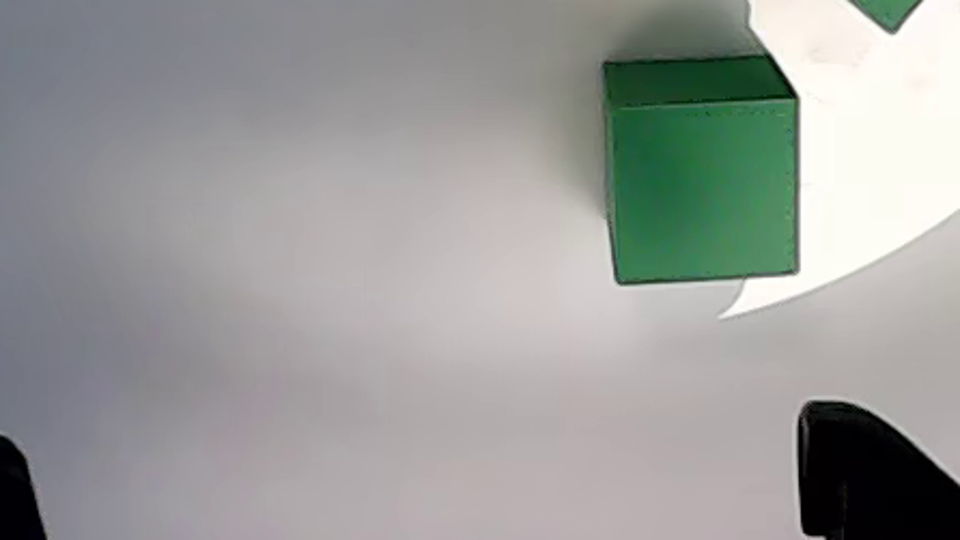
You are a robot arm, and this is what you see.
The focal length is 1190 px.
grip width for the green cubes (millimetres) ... 22
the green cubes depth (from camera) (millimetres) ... 132
